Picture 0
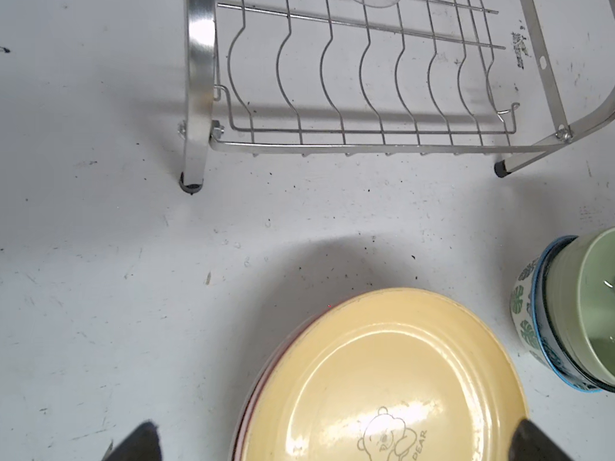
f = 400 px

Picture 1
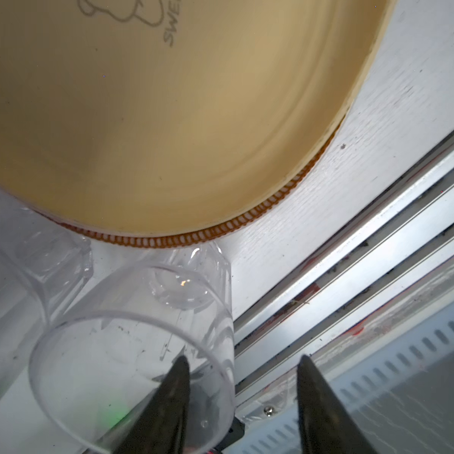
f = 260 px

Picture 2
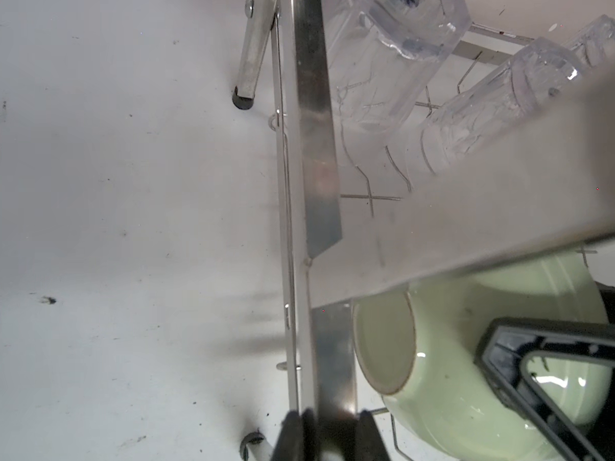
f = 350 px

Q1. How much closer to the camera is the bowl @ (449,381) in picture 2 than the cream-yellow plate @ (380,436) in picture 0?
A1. 143 millimetres

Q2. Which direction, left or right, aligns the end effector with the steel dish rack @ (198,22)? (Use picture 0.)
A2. left

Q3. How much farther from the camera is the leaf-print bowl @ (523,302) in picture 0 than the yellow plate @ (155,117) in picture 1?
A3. 209 millimetres

